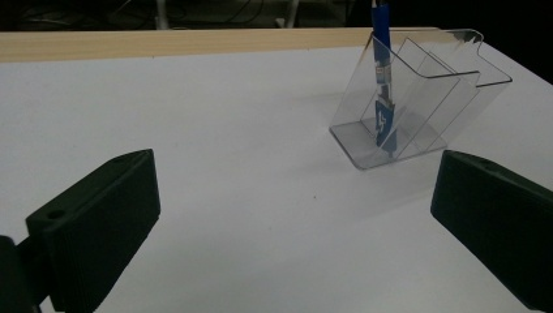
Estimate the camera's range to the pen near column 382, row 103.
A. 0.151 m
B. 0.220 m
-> B
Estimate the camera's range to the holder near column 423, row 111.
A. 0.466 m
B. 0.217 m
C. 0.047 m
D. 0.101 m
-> B
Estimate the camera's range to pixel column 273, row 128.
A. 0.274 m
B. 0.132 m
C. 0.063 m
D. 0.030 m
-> A
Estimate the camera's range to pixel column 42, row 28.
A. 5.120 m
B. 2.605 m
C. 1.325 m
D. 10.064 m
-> C
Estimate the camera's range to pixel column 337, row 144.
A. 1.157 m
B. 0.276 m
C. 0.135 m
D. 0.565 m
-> B
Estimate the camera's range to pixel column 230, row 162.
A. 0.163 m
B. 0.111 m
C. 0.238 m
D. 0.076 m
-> C
